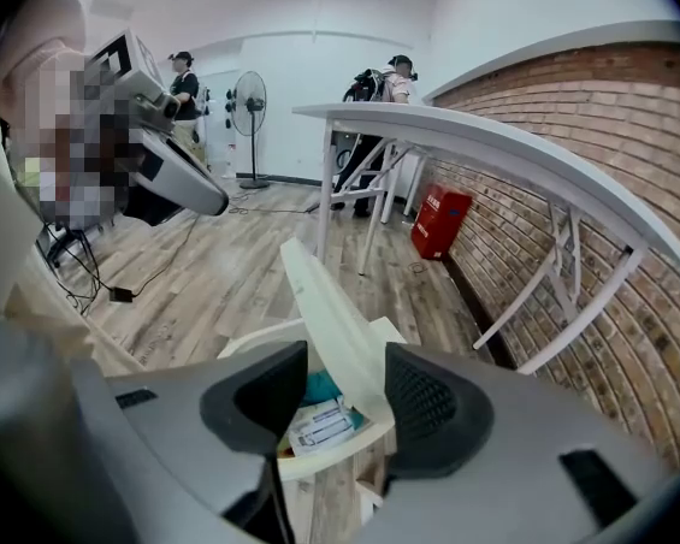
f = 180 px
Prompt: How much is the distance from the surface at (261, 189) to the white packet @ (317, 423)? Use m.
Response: 2.400 m

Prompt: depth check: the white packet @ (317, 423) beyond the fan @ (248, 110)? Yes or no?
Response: No

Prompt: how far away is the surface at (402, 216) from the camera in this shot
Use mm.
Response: 1972 mm

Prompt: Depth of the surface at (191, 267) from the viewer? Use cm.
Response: 89.9 cm

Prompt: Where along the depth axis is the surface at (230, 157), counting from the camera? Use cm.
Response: 227.0 cm

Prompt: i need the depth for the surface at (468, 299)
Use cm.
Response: 94.2 cm

